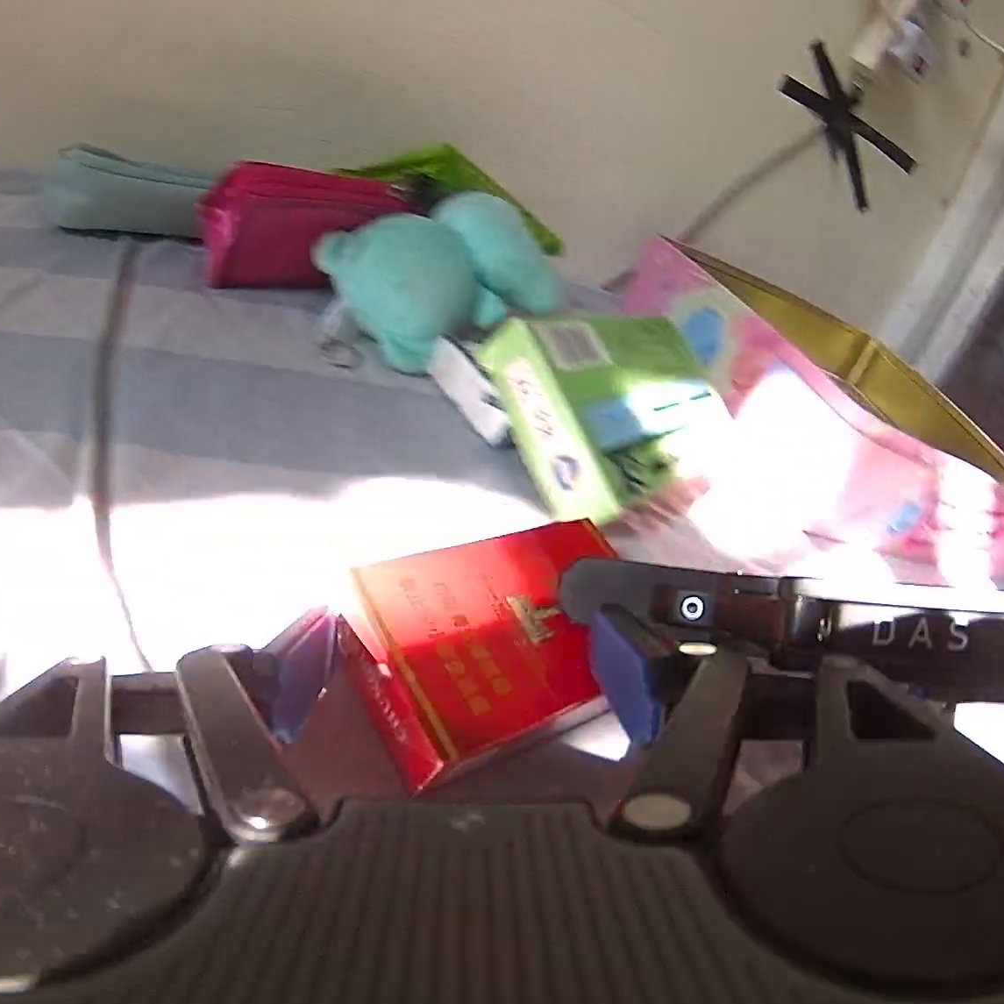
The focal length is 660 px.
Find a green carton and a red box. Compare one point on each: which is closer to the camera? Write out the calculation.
Green carton: at (593, 394), depth ≈ 24.2 cm
Red box: at (466, 659), depth ≈ 13.7 cm
Depths: 13.7 < 24.2
Closer: red box
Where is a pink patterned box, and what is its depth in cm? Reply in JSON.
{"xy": [797, 461], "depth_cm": 31.2}
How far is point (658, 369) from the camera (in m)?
0.280
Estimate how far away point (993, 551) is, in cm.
35.3
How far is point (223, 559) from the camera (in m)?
0.175
